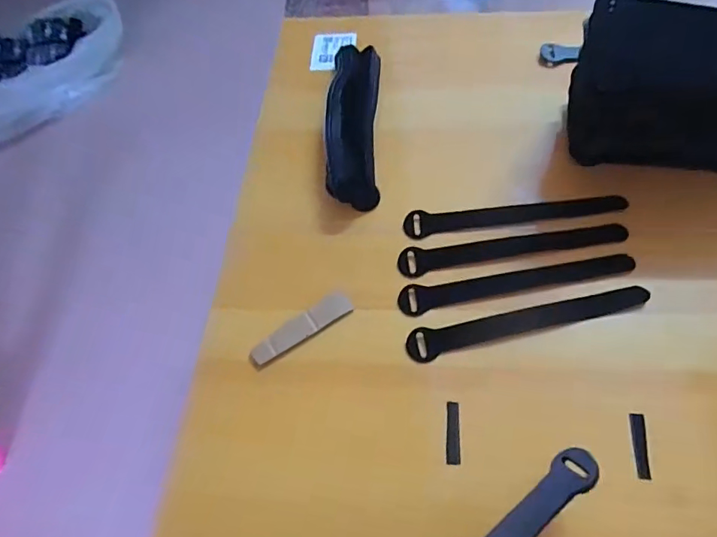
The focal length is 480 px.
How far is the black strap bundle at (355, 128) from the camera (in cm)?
47.9
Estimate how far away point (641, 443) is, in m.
0.341
